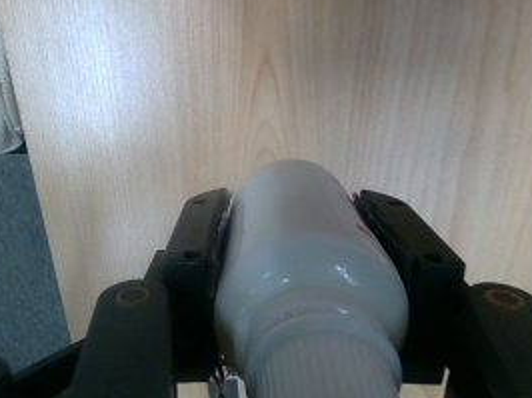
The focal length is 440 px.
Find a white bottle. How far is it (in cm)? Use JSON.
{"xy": [311, 303], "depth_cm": 6.7}
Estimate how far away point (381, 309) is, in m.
0.071
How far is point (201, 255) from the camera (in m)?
0.080
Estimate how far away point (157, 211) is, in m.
0.245
